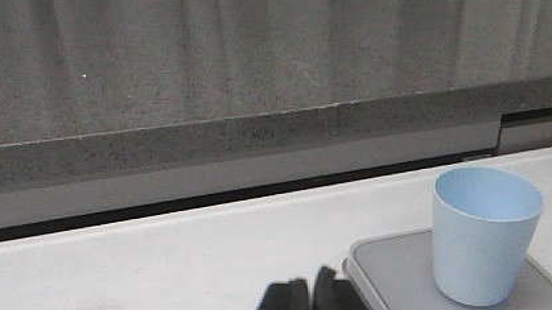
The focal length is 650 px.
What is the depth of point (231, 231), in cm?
62.2
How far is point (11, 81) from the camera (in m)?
0.70
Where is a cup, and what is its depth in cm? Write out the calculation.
Position in the image: (482, 275)
Edge pixels: (487, 168), (487, 305)
Span in the image = 305 − 168 = 137 px
Real span ≈ 10.1 cm
Distance = focal length × real span / span in the image = 650 × 10.1 / 137 = 47.9 cm
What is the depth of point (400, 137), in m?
0.72
